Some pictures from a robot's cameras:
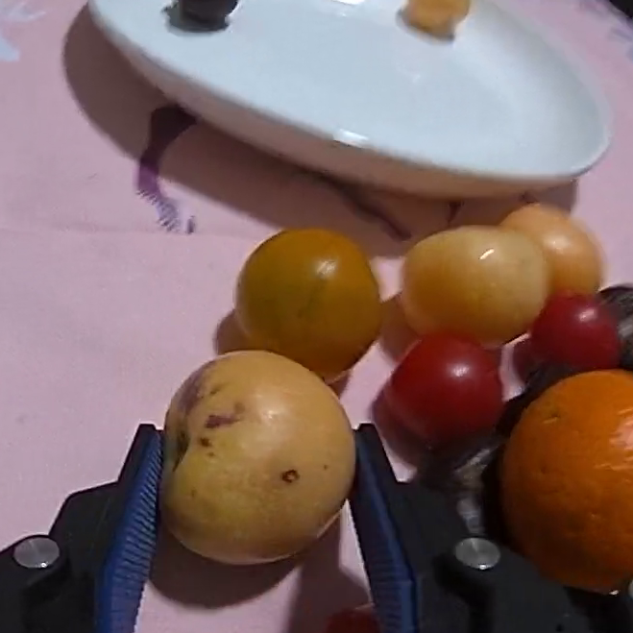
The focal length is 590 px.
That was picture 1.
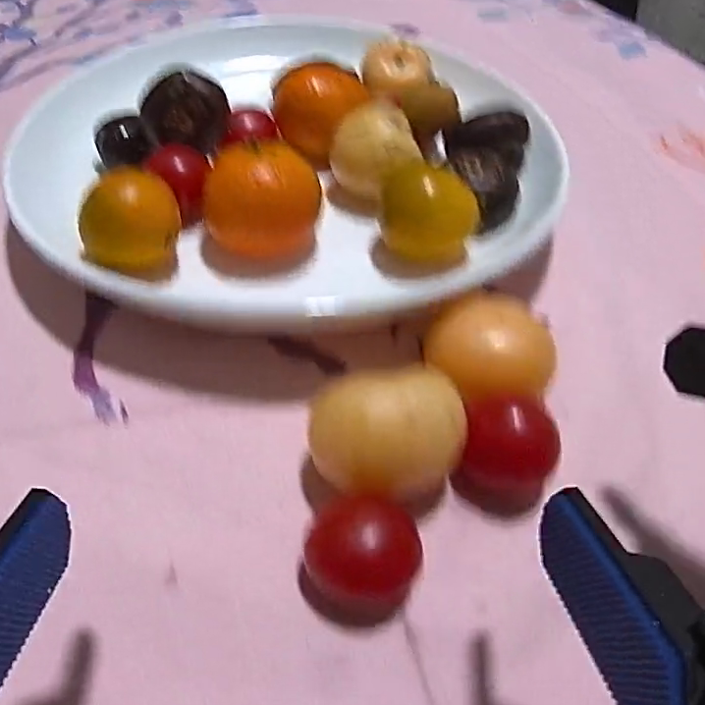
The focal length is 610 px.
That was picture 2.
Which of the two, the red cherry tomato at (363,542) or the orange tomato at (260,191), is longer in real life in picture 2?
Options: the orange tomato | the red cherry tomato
the orange tomato

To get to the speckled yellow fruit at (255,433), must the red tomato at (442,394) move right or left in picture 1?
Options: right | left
left

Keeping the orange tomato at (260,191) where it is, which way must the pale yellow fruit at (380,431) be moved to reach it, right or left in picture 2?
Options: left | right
left

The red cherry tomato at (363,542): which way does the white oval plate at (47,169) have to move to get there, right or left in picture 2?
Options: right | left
right

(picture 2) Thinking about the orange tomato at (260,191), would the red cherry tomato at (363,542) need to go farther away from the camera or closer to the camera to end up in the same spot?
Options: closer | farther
farther

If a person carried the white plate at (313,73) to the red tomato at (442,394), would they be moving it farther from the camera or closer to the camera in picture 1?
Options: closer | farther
closer

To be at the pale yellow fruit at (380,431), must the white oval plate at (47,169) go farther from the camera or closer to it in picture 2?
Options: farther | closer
closer

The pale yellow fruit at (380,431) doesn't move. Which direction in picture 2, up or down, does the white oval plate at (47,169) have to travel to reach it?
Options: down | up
down

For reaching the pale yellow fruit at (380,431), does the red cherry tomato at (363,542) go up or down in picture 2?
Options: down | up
up

